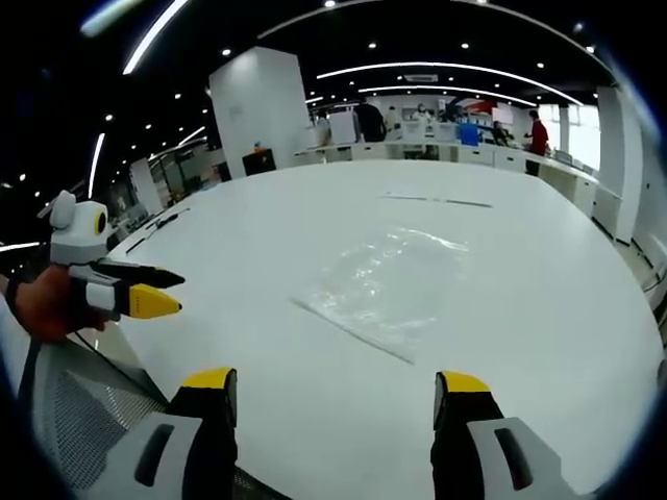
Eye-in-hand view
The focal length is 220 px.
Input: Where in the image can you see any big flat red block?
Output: can't see any big flat red block
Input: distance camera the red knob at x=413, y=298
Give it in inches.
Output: red knob not visible
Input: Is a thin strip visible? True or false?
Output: true
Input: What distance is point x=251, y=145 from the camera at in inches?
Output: 91.4
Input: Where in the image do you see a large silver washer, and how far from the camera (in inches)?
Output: not in this picture
